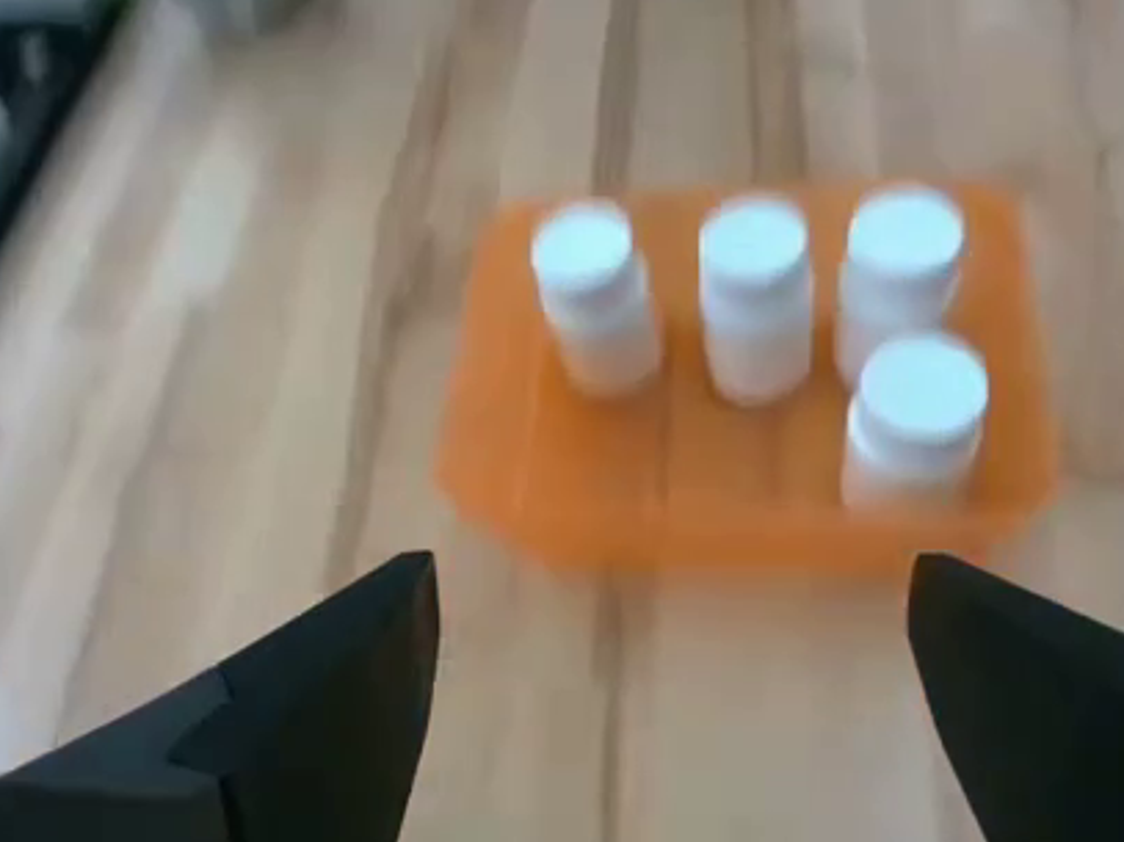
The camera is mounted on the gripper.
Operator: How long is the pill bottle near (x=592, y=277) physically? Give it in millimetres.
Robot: About 77mm.
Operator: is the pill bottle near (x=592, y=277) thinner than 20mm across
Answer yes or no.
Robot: no
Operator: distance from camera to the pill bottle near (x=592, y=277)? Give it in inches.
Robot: About 12.9in from the camera.
